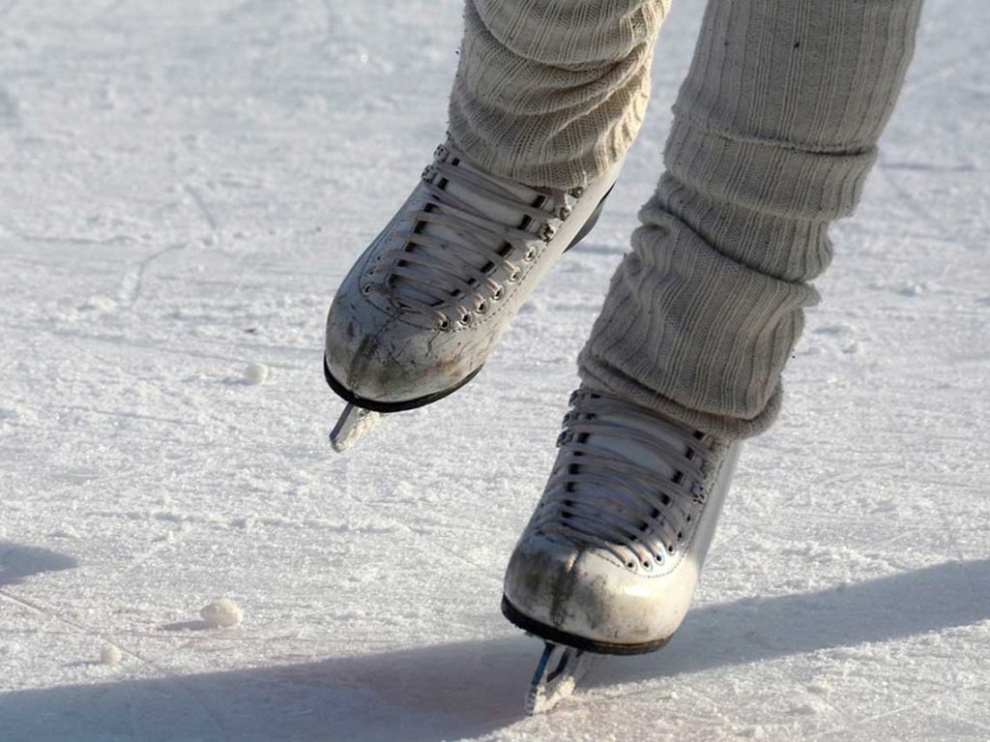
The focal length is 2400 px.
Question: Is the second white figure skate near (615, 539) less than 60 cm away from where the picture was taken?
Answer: No

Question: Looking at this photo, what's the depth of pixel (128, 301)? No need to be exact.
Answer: Roughly 190 cm.

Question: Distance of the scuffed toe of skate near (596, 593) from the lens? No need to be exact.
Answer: I'd say 127 cm.

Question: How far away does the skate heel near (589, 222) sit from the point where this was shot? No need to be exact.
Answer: About 153 cm from the camera.

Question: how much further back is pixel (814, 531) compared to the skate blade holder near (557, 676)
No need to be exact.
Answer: Pixel (814, 531) is 22 cm farther back.

